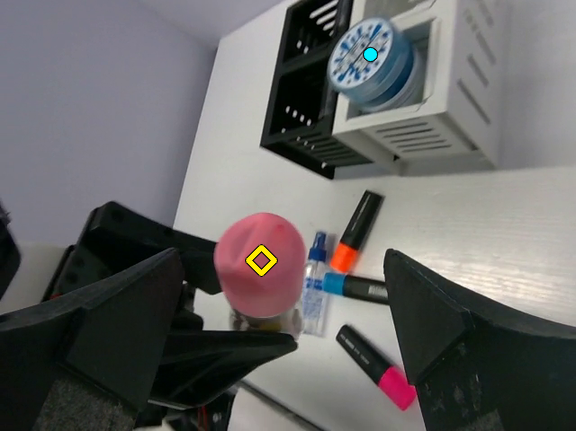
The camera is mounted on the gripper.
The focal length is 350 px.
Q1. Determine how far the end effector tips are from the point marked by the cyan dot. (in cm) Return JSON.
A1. {"answer_cm": 19}

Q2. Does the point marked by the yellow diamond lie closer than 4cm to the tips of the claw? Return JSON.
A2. {"answer": true}

